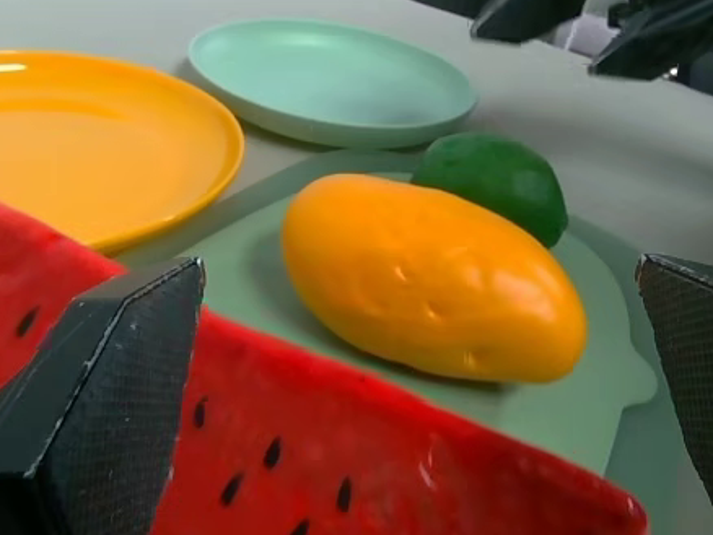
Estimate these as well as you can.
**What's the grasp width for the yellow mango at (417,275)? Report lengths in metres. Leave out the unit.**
0.062

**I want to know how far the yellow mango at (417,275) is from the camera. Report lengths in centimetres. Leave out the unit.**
20.8

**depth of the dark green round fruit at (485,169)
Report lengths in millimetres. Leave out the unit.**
275

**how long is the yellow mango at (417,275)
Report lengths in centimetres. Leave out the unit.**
11.0

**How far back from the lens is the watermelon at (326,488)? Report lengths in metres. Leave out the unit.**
0.113

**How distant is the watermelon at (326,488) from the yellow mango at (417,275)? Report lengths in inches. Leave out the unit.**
4.0

